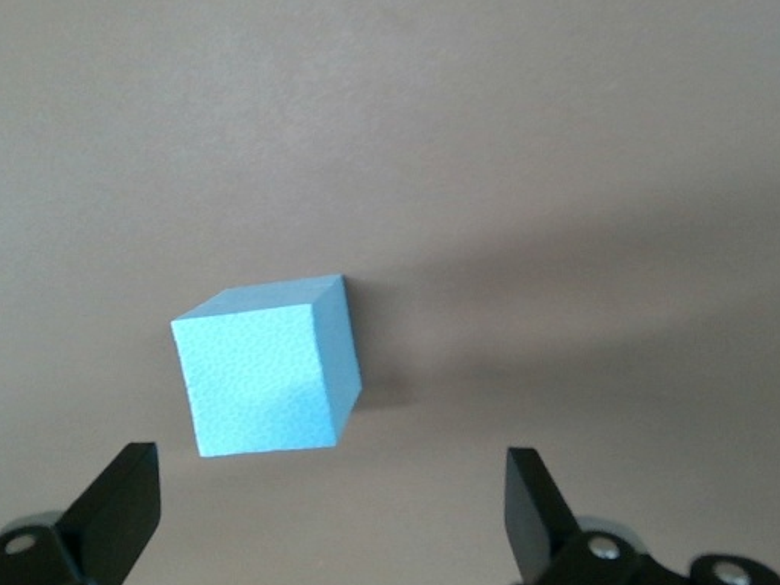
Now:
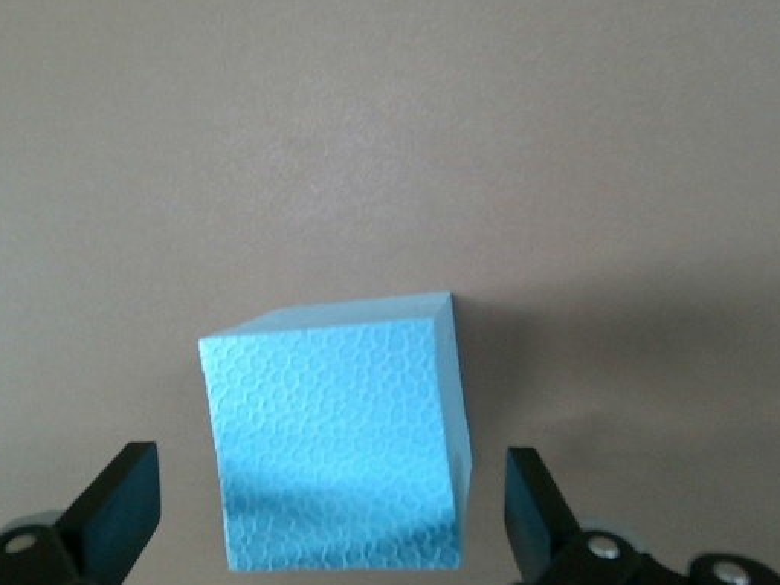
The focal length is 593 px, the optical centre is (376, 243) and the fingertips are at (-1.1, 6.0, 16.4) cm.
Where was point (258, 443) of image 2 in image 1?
[217, 393]
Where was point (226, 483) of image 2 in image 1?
[197, 419]
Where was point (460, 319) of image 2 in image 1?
[351, 292]
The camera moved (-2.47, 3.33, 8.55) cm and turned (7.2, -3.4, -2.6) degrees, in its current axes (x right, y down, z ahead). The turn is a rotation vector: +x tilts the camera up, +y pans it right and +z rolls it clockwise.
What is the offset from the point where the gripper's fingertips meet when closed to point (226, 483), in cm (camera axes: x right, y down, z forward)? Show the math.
Same point in image 1: (197, 419)
Lens distortion: small
Without the rotation = (197, 419) rotated by (-7.2, 3.4, 2.6) degrees = (218, 492)
Shift in y = 492 - 483 = 9 px, too small to triangulate
Depth ≈ 14.5 cm
Right of the camera = (x - centre x) * depth / focal length = (226 - 376) * 14.5 / 593 = -3.7 cm
Down from the camera = (y - centre y) * depth / focal length = (483 - 243) * 14.5 / 593 = 5.9 cm
From the fingertips = (right, down, depth) - fingertips = (-3.7, 5.9, 14.5) - (-1.1, 6.0, 16.4) = (-2.6, -0.1, -1.9) cm
Between the fingers? maybe
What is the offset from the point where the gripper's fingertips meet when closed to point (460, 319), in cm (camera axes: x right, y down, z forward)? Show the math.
Same point in image 1: (351, 292)
Lens distortion: small
Without the rotation = (351, 292) rotated by (-7.2, 3.4, 2.6) degrees = (382, 368)
Shift in x = 382 - 460 = -78 px
Pixels from centre = 382 - 376 = 6 px
Depth = (focal length * move right - pixels from centre * move ahead) / shift = (593 * (-2.47) - 6 * 8.55) / (-78) = (-1464.71 - 51.3) / (-78) = -1516.01 / (-78) = 19.4 cm
Right of the camera = (x - centre x) * depth / focal length = (460 - 376) * 19.4 / 593 = 2.7 cm
Down from the camera = (y - centre y) * depth / focal length = (319 - 243) * 19.4 / 593 = 2.5 cm
From the fingertips = (right, down, depth) - fingertips = (2.7, 2.5, 19.4) - (-1.1, 6.0, 16.4) = (3.8, -3.5, 3.0) cm
Between the fingers? no
